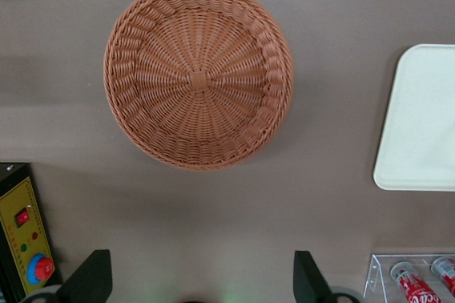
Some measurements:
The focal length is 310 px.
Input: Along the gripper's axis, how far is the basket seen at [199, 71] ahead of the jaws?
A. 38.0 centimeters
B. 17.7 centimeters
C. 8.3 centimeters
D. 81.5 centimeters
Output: A.
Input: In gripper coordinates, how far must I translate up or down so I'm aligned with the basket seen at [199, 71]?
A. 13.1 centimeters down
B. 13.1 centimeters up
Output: B.
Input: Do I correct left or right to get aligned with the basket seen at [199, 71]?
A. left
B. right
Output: A.
